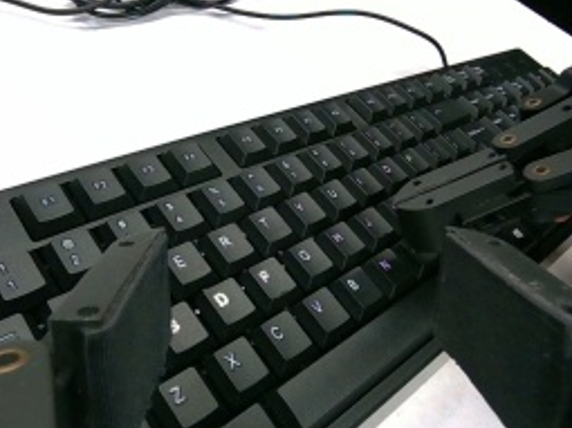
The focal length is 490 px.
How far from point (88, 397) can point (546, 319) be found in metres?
0.07

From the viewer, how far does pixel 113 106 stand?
23.3 cm

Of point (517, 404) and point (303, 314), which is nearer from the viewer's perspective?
point (517, 404)

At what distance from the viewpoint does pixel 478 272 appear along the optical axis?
87mm

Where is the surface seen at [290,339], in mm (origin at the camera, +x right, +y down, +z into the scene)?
(1, 41, 157)

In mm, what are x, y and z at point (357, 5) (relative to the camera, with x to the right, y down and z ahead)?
(57, -167, 397)

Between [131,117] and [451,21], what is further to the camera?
[451,21]

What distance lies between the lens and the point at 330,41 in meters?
0.34

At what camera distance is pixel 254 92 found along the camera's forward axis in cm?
27.6

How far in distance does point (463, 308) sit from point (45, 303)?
113mm

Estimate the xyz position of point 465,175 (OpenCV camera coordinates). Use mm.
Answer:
(65, -14, 179)

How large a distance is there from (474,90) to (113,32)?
0.743 feet

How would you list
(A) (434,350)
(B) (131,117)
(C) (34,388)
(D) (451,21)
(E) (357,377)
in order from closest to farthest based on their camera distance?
1. (C) (34,388)
2. (E) (357,377)
3. (A) (434,350)
4. (B) (131,117)
5. (D) (451,21)

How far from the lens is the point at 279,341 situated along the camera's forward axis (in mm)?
155

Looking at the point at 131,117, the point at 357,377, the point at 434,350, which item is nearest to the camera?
the point at 357,377

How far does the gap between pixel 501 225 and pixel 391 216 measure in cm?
4.5

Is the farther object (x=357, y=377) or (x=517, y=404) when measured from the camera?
(x=357, y=377)

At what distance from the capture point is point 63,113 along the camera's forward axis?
0.719 ft

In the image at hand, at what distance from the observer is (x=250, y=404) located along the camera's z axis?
0.14m

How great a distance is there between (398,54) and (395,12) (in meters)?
0.07

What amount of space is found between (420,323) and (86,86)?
0.618 feet

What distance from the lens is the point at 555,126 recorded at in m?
0.18

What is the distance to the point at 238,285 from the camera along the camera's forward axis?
0.16 metres
